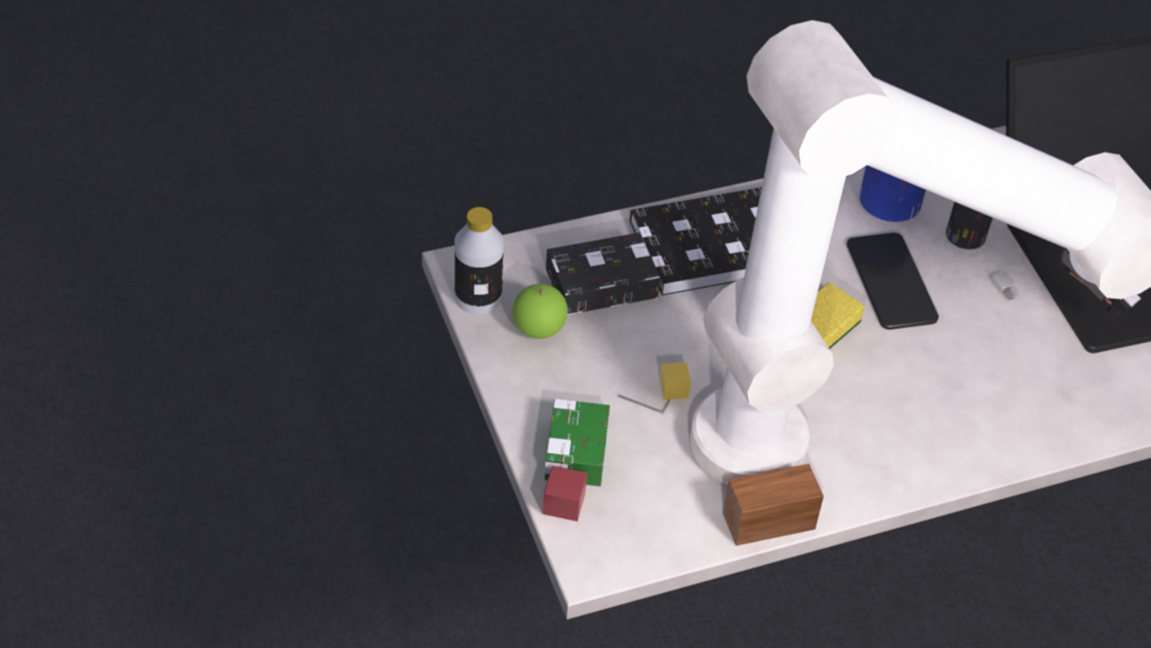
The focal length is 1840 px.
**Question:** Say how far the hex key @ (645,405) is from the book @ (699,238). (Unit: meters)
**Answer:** 0.28 m.

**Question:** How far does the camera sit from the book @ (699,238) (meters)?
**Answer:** 2.37 m.

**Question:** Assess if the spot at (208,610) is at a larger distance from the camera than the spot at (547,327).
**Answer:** Yes.

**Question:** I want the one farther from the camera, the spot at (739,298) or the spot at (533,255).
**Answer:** The spot at (533,255).

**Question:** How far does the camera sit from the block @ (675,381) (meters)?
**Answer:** 2.20 m.

